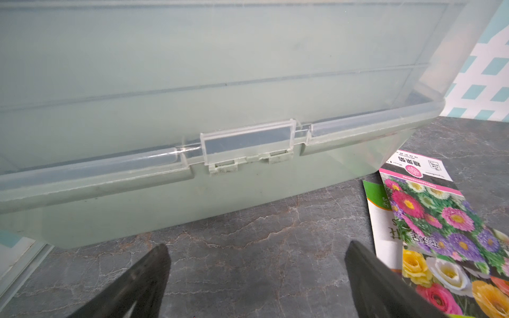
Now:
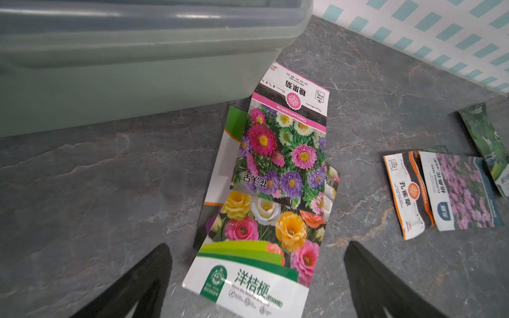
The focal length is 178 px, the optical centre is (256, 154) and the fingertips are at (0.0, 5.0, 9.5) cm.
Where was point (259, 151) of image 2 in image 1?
[411, 213]
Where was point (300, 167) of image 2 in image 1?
[461, 229]
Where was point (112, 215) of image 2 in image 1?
[304, 277]
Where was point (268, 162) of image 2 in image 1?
[425, 224]
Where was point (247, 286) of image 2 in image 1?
out of view
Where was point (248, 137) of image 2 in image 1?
[395, 202]
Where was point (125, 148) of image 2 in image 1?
[297, 218]
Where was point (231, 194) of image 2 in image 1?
[404, 257]
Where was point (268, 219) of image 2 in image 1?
[460, 288]
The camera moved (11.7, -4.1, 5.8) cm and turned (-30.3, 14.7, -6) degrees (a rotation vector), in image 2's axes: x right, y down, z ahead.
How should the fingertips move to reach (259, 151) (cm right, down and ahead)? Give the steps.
Same point in image 1: (411, 213)
Lens distortion: small
Without the rotation = (411, 213) rotated by (30.3, -14.7, 6) degrees = (339, 125)
Parallax in x = 339 - 259 = 80 px
Pixels from centre = 339 - 256 = 83 px
Depth = (focal length * move right - pixels from centre * move ahead) / parallax = (178 * 11.7 - 83 * 5.8) / 80 = (2082.6 - 481.4) / 80 = 1601.2 / 80 = 20.0 cm
Right of the camera = (x - centre x) * depth / focal length = (259 - 256) * 20.0 / 178 = 0.3 cm
Down from the camera = (y - centre y) * depth / focal length = (151 - 154) * 20.0 / 178 = -0.3 cm
Offset = (right, down, depth) - fingertips = (0.3, -0.3, 20.0) - (0.0, 5.0, 9.5) = (0.3, -5.3, 10.5) cm
If I closed now, would that point be between the fingertips? no
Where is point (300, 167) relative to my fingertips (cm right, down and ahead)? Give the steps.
Same point in image 1: (461, 229)
Lens distortion: small
Without the rotation = (461, 229) rotated by (30.3, -14.7, 6) degrees = (365, 139)
Parallax in x = 365 - 300 = 65 px
Pixels from centre = 365 - 256 = 109 px
Depth = (focal length * move right - pixels from centre * move ahead) / parallax = (178 * 11.7 - 109 * 5.8) / 65 = (2082.6 - 632.2) / 65 = 1450.4 / 65 = 22.3 cm
Right of the camera = (x - centre x) * depth / focal length = (300 - 256) * 22.3 / 178 = 5.5 cm
Down from the camera = (y - centre y) * depth / focal length = (167 - 154) * 22.3 / 178 = 1.6 cm
Offset = (right, down, depth) - fingertips = (5.5, 1.6, 22.3) - (0.0, 5.0, 9.5) = (5.5, -3.4, 12.8) cm
If I closed now, would that point be between the fingertips? no
